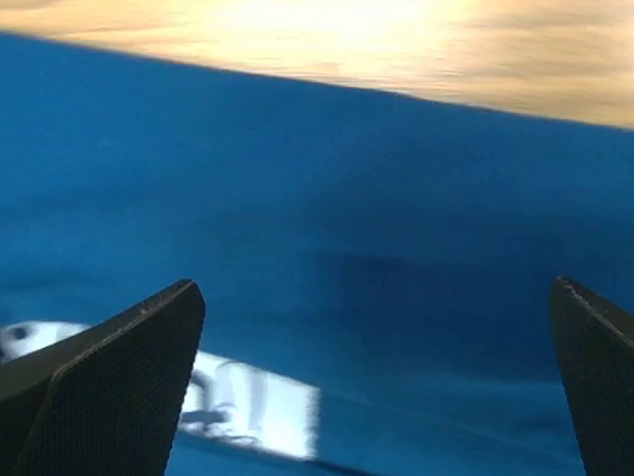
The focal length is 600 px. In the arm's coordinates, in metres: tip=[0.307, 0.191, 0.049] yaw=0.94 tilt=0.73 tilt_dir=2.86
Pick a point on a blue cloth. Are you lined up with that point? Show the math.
Blue cloth: pixel (438, 226)
Going straight down, the gripper lands at: (410, 256)
Error right in the picture ≈ 0.009 m
Error up in the picture ≈ 0.009 m
Picture right, in the arm's axes = (cos(yaw), sin(yaw)) = (cos(0.94), sin(0.94)) = (0.590, 0.808)
Picture up, in the arm's axes = (-sin(yaw), cos(yaw)) = (-0.808, 0.590)
Move = error right × picture right + error up × picture up = 0.009 × (0.590, 0.808) + 0.009 × (-0.808, 0.590) = (-0.002, 0.013) m
Goal = tip + move = (0.307, 0.191) + (-0.002, 0.013) = (0.305, 0.204) m
Length of the move = √((-0.002)² + 0.013²) = 0.013 m
Lined up (within 0.02 m)? 0.013 < 0.02, so yes
